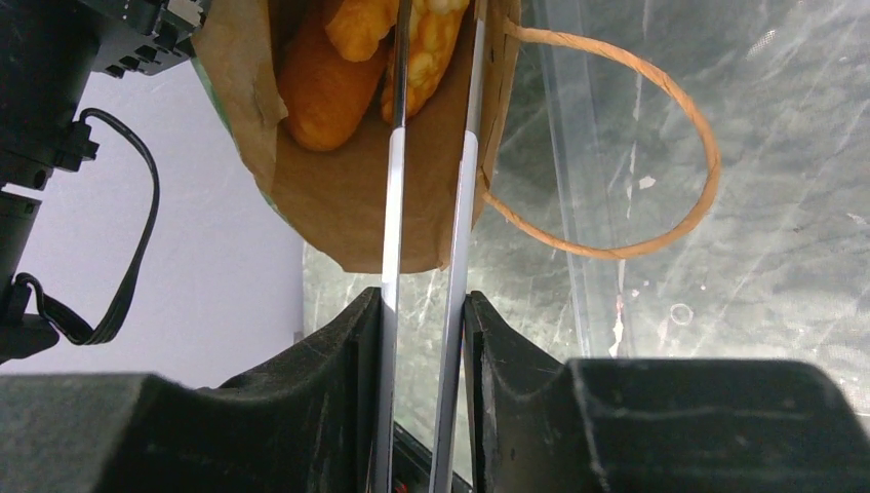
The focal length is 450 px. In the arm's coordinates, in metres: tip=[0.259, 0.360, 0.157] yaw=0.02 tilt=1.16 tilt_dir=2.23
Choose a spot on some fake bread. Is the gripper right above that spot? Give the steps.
Fake bread: pixel (318, 87)
Going straight down, the gripper lands at: (656, 273)
Gap right in the picture ~ -0.129 m
Gap up in the picture ~ 0.105 m
Picture right, in the arm's axes = (cos(yaw), sin(yaw)) = (cos(0.02), sin(0.02)) = (1.000, 0.020)
Picture up, in the arm's axes = (-sin(yaw), cos(yaw)) = (-0.020, 1.000)
Move = gap right * picture right + gap up * picture up = -0.129 * (1.000, 0.020) + 0.105 * (-0.020, 1.000) = (-0.131, 0.102) m
Goal = tip + move = (0.259, 0.360) + (-0.131, 0.102) = (0.128, 0.462) m
Length of the move = sqrt((-0.131)**2 + 0.102**2) = 0.166 m
Lined up (within 0.02 m)? 0.166 >= 0.02, so no
